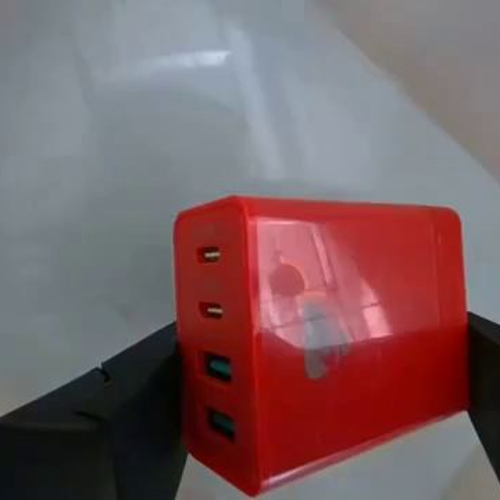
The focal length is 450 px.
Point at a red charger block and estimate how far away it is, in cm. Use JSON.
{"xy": [324, 303], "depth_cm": 7.6}
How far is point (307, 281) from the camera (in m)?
0.075
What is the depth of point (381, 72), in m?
0.121
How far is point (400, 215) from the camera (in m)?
0.086
